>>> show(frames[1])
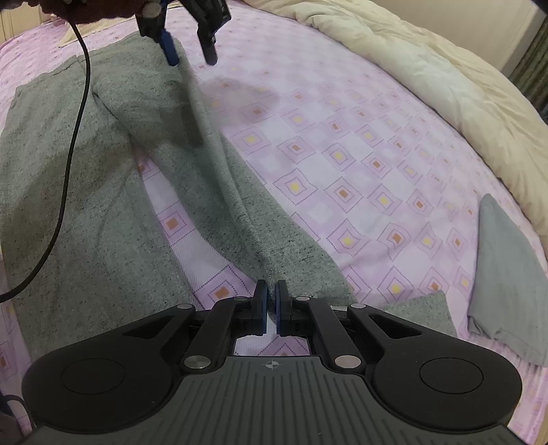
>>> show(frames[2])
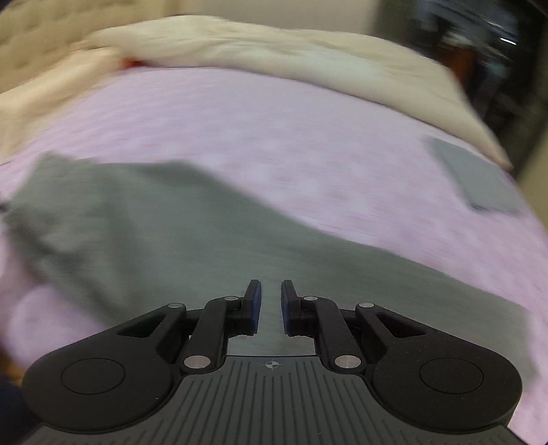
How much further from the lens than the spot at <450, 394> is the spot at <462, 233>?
29.5 centimeters
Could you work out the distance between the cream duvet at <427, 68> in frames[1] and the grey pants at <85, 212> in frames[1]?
71.6 centimeters
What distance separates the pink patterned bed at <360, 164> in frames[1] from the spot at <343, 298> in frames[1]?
18.5 centimeters
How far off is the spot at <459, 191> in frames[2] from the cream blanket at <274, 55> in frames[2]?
67.5 centimeters
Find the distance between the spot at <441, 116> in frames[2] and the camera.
62.4 centimeters
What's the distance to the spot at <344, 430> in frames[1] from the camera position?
3.6 centimeters
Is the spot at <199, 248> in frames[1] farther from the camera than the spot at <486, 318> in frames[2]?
no
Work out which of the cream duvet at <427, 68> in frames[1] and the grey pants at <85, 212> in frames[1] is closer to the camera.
the grey pants
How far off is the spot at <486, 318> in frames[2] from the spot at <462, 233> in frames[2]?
15.5 centimeters
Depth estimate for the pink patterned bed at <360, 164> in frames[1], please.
29.6 centimeters
